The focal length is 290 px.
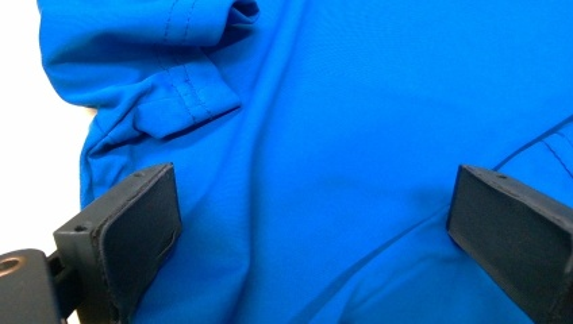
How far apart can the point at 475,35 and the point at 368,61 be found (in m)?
0.061

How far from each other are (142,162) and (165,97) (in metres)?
0.026

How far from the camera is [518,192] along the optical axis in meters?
0.074

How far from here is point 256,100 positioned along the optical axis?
0.123m

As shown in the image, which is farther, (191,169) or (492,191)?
(191,169)

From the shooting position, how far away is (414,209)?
0.111 meters

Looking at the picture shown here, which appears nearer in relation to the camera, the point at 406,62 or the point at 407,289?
the point at 407,289

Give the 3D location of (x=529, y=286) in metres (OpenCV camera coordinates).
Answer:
(0.059, 0.030, 0.070)

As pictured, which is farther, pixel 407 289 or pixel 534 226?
pixel 407 289

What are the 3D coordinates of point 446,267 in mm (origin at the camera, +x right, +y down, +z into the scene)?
(55, 37, 100)

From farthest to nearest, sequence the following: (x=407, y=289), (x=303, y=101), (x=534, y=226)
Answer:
(x=303, y=101) > (x=407, y=289) > (x=534, y=226)

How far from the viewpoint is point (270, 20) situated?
0.144 m

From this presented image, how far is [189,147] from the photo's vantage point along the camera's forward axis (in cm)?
11.5

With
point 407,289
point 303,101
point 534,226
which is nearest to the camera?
point 534,226

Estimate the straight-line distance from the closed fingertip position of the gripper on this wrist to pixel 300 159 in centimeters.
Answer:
1.0

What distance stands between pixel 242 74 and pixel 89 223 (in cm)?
9.2

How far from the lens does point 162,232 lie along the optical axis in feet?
0.271

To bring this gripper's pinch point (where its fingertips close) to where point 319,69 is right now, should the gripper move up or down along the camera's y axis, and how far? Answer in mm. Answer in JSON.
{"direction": "up", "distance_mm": 50}

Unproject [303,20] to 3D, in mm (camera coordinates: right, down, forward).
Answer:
(9, -70, 144)

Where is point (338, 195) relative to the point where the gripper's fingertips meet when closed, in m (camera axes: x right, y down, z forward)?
(0.010, 0.006, 0.001)

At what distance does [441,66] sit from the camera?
5.62 inches

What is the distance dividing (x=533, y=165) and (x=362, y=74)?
0.079 metres

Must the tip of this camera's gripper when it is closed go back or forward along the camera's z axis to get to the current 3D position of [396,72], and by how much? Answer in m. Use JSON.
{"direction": "forward", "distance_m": 0.027}

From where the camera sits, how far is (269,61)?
0.132 metres

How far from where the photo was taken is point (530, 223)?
6.8 cm

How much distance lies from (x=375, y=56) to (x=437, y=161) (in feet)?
0.193

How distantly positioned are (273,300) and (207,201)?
0.130ft
